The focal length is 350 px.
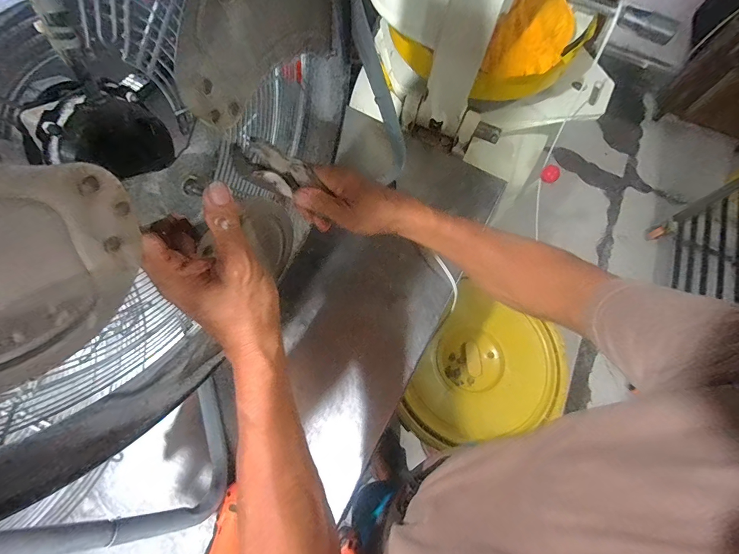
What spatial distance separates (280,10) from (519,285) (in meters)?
0.337

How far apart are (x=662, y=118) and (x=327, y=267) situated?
7.875ft

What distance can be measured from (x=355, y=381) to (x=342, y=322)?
93mm

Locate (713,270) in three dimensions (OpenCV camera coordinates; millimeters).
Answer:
(1465, -27, 1508)

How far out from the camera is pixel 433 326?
57.8cm

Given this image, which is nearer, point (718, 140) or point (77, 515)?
point (77, 515)

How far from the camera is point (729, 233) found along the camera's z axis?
4.786 feet

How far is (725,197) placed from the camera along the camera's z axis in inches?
54.09

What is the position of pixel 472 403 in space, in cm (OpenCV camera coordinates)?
(24.4, 30.2, 84.1)

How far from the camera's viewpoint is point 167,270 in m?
0.242

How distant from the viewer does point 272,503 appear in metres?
0.262

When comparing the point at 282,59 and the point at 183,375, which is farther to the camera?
the point at 183,375

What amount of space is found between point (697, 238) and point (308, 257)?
185.3 cm

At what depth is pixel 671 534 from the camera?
179 mm

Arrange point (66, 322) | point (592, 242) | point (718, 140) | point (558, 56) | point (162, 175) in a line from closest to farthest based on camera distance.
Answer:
point (66, 322), point (162, 175), point (558, 56), point (592, 242), point (718, 140)

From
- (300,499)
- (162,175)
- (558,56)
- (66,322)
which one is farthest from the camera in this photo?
(558,56)

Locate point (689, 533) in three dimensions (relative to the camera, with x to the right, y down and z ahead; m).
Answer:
(0.157, 0.126, 0.174)

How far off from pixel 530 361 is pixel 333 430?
569 mm

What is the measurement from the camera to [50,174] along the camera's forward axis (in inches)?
7.08

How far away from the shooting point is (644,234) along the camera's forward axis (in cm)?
155.0

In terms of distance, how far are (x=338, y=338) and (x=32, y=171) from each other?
440 millimetres

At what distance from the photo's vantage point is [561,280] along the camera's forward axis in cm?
37.1

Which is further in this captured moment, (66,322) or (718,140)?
(718,140)
